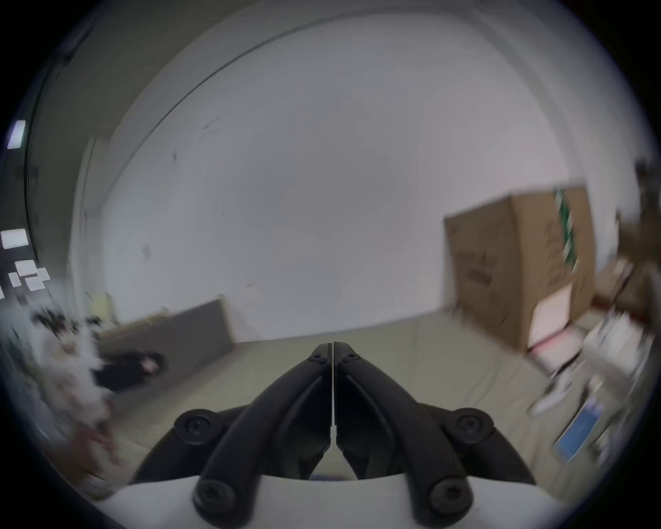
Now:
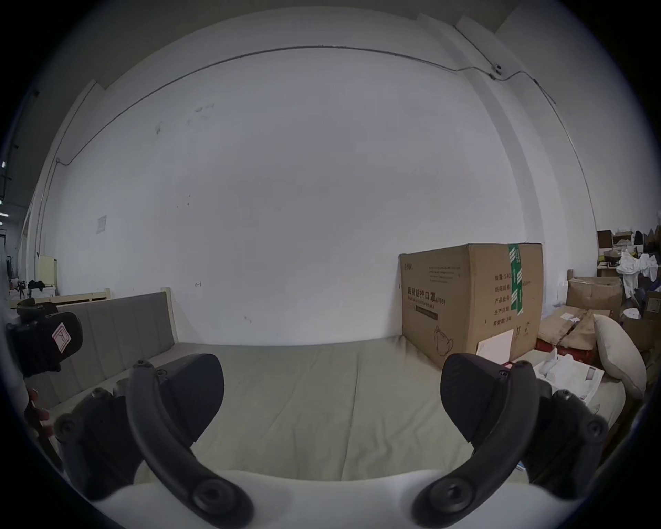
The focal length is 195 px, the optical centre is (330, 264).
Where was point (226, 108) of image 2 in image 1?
[233, 116]
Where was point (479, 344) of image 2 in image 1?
[536, 307]
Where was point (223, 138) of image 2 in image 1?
[239, 144]
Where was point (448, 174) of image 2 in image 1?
[473, 124]
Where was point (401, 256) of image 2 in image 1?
[445, 220]
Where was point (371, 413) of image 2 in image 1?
[427, 392]
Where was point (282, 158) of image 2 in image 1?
[301, 147]
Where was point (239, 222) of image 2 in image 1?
[276, 218]
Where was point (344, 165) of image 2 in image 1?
[365, 139]
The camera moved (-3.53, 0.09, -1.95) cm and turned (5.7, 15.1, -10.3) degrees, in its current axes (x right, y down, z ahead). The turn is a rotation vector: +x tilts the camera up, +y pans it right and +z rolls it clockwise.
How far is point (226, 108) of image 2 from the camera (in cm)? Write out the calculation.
Same point in image 1: (233, 116)
Lens distortion: too large to triangulate
Estimated depth ~ 108.6 cm
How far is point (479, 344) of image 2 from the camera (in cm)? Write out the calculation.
Same point in image 1: (536, 307)
Lens distortion: too large to triangulate
Estimated depth ~ 51.5 cm
